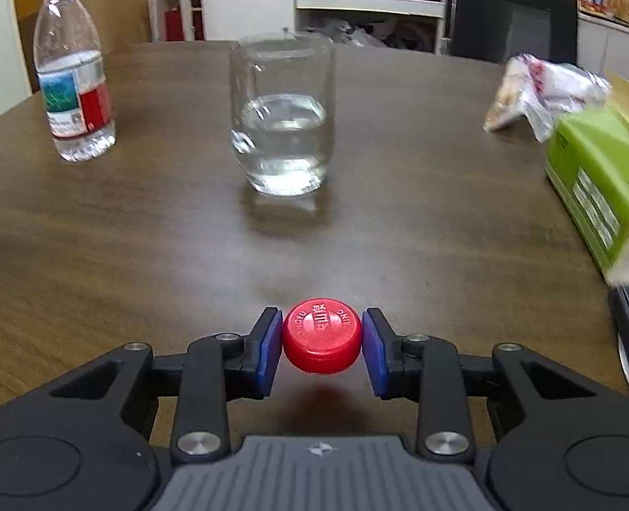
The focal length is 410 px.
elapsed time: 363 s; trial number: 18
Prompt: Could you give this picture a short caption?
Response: A robotic gripper holds a small red cap over a brown wooden table.

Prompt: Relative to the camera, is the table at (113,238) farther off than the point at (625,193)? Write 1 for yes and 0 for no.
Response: 1

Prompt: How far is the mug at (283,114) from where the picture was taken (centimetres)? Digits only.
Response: 23.2

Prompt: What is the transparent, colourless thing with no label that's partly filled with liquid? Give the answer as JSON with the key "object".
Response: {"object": "glass"}

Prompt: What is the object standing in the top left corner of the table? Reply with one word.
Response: Bottle

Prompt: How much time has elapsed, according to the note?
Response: 363 s

